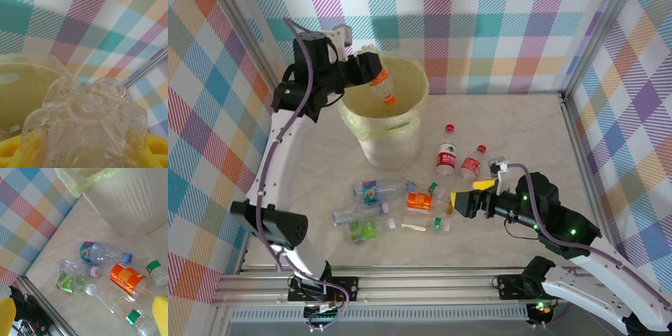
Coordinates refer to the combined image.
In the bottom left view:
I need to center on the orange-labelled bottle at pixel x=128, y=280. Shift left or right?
Easy: right.
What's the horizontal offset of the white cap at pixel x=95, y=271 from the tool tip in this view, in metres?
0.040 metres to the right, more or less.
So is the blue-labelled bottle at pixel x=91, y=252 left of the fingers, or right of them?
It's right for the blue-labelled bottle at pixel x=91, y=252.
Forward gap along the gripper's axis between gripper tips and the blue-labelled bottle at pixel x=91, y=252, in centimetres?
32.0 centimetres from the fingertips.
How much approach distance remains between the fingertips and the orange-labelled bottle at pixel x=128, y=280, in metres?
The orange-labelled bottle at pixel x=128, y=280 is 0.191 metres ahead.
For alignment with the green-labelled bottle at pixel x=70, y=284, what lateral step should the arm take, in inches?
Around 1.4 inches to the left.
